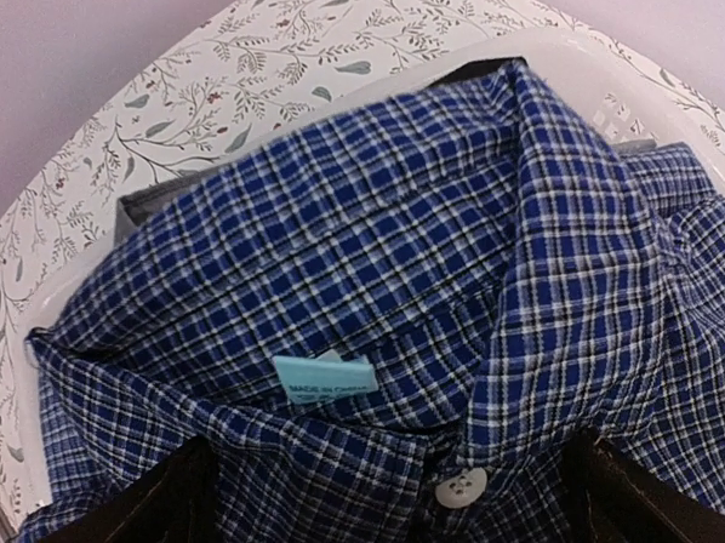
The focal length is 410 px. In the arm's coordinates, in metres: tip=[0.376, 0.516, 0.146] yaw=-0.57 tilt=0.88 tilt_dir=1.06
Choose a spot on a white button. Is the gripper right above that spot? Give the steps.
White button: pixel (462, 490)
Going straight down, the gripper lands at: (408, 445)
Gap right in the image: about 0.017 m
Gap up in the image: about -0.006 m
Image right, in the arm's axes = (cos(yaw), sin(yaw)) = (cos(-0.57), sin(-0.57)) = (0.842, -0.540)
Image up, in the arm's axes = (-sin(yaw), cos(yaw)) = (0.540, 0.842)
Move = gap right * image right + gap up * image up = 0.017 * (0.842, -0.540) + (-0.006) * (0.540, 0.842) = (0.011, -0.014) m
Target = tip + move = (0.376, 0.516) + (0.011, -0.014) = (0.387, 0.502) m
Distance to move = sqrt(0.011^2 + (-0.014)^2) = 0.018 m
Lined up (within 0.02 m)? 0.018 < 0.02, so yes
